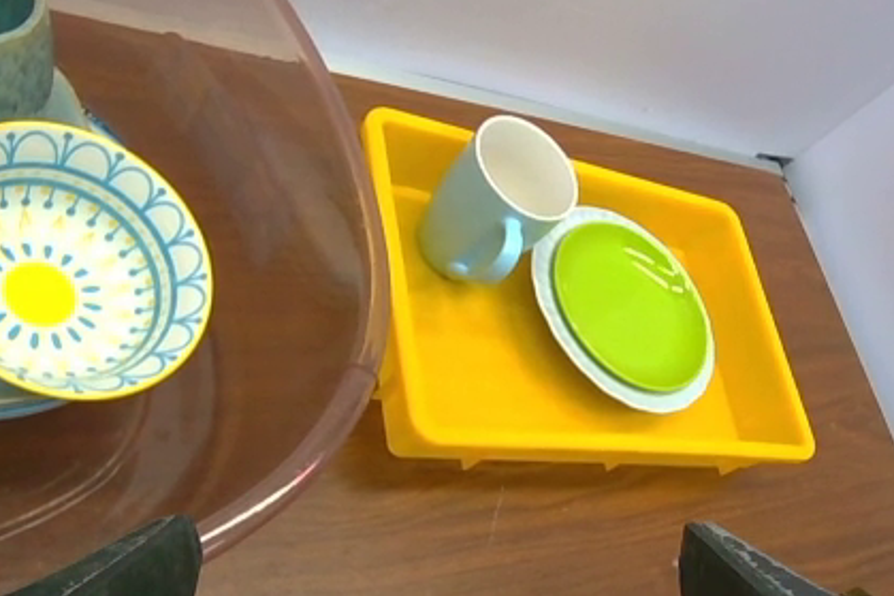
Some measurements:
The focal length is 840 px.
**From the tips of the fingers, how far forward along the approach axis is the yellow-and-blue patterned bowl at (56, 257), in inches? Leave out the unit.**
8.8

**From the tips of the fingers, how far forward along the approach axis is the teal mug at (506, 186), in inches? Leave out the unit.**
15.8

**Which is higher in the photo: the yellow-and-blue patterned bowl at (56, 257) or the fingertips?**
the yellow-and-blue patterned bowl at (56, 257)

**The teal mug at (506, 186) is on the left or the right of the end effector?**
right

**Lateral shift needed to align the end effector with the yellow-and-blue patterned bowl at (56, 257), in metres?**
left by 0.186

